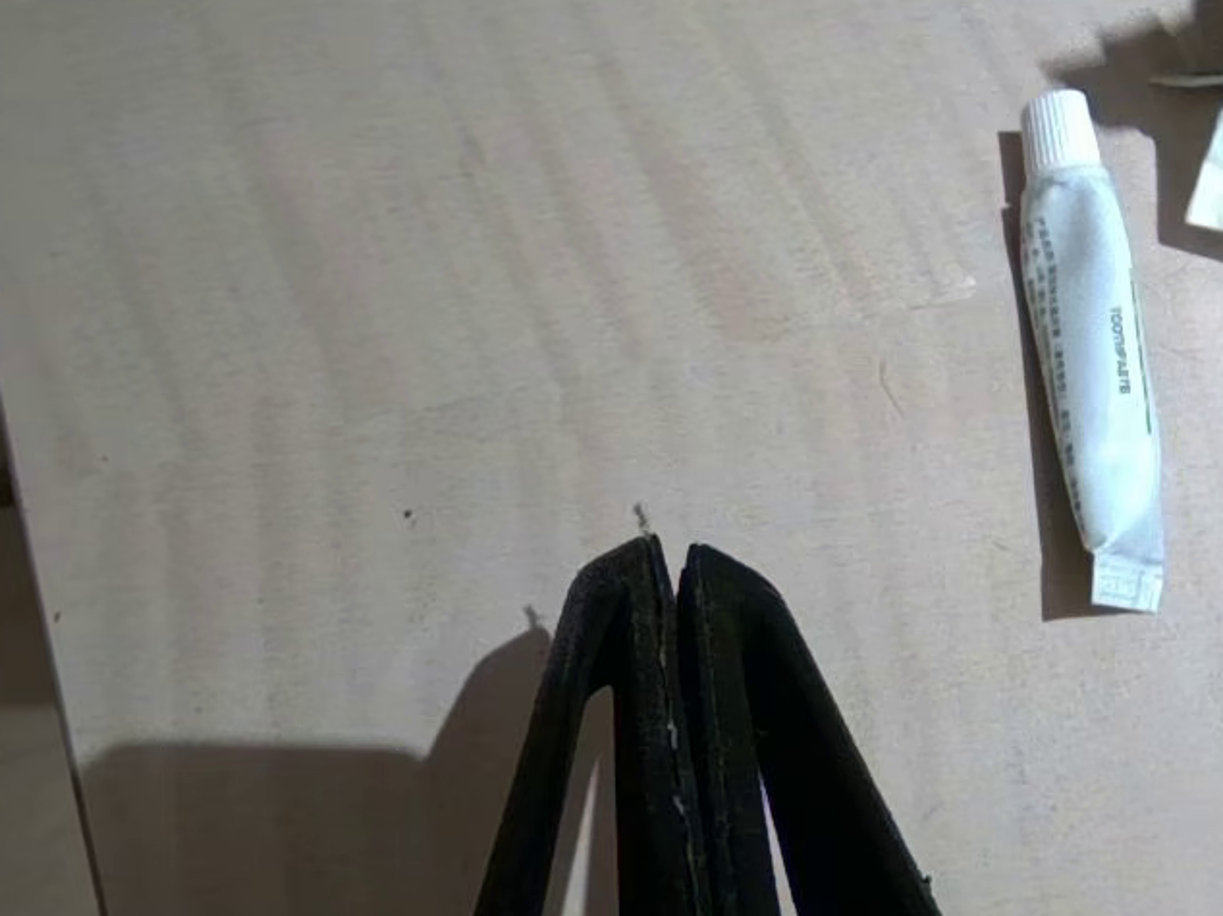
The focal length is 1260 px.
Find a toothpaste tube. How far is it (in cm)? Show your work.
Position in the image: (1096, 367)
Edge pixels: (1048, 92), (1132, 612)
Span in pixels = sqrt((1132 - 1048)**2 + (612 - 92)**2) = 527 px
Real span ~ 7.5 cm
Depth = focal length * real span / span in pixels = 1260 * 7.5 / 527 = 17.9 cm
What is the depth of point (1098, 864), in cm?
16.8
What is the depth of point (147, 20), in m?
0.168
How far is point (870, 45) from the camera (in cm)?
18.3
